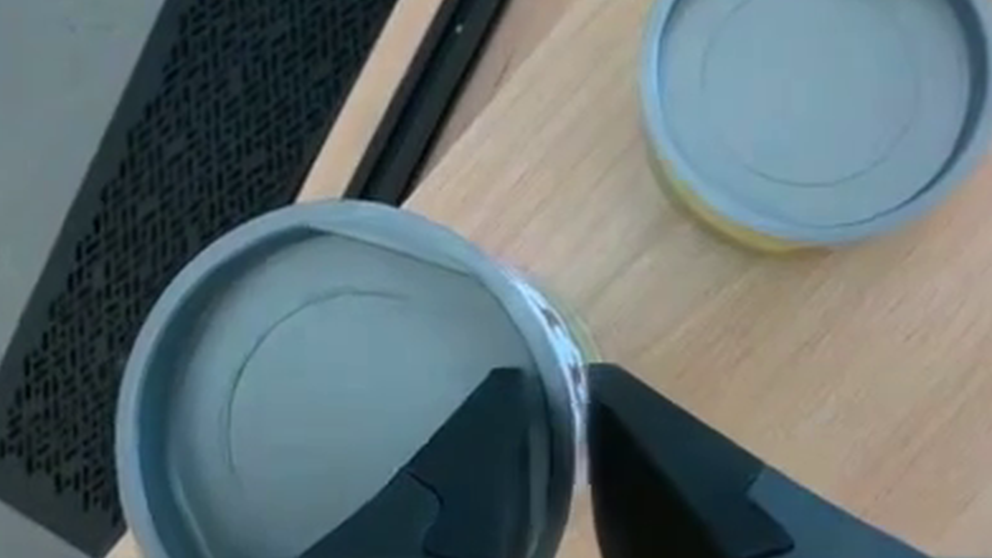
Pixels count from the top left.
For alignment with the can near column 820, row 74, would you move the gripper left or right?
right

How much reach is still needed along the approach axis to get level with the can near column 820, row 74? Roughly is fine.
around 6 cm

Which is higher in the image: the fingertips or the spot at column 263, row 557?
the fingertips

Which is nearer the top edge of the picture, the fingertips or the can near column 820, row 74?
the can near column 820, row 74

